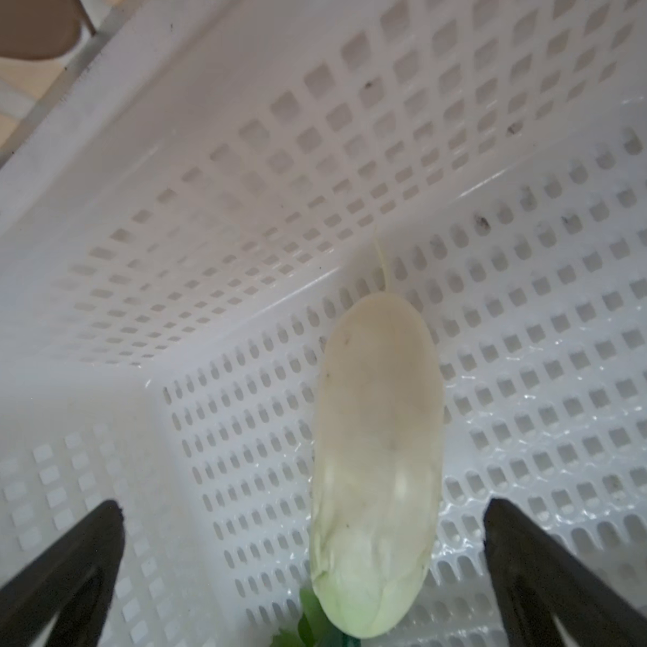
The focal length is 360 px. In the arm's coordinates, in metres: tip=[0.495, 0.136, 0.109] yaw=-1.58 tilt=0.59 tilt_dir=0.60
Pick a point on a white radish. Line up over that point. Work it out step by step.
White radish: pixel (379, 398)
Spot straight below the gripper: (345, 458)
Offset right in the picture ≈ 0.013 m
Offset up in the picture ≈ 0.021 m
Picture right, in the arm's axes = (cos(yaw), sin(yaw)) = (cos(-1.58), sin(-1.58)) = (-0.009, -1.000)
Picture up, in the arm's axes = (-sin(yaw), cos(yaw)) = (1.000, -0.009)
Move = offset right × picture right + offset up × picture up = 0.013 × (-0.009, -1.000) + 0.021 × (1.000, -0.009) = (0.021, -0.013) m
Goal = tip + move = (0.495, 0.136) + (0.021, -0.013) = (0.516, 0.123) m
Length of the move = √(0.021² + (-0.013)²) = 0.025 m
Lined up to begin with (within 0.02 m)? 0.025 ≥ 0.02, so no
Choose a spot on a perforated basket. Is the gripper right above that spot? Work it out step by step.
Perforated basket: pixel (563, 151)
Spot straight below the gripper: (345, 458)
Offset right in the picture ≈ 0.080 m
Offset up in the picture ≈ 0.111 m
Picture right, in the arm's axes = (cos(yaw), sin(yaw)) = (cos(-1.58), sin(-1.58)) = (-0.009, -1.000)
Picture up, in the arm's axes = (-sin(yaw), cos(yaw)) = (1.000, -0.009)
Move = offset right × picture right + offset up × picture up = 0.080 × (-0.009, -1.000) + 0.111 × (1.000, -0.009) = (0.110, -0.081) m
Goal = tip + move = (0.495, 0.136) + (0.110, -0.081) = (0.605, 0.055) m
Length of the move = √(0.110² + (-0.081)²) = 0.137 m
Lined up (within 0.02 m)? 0.137 ≥ 0.02, so no
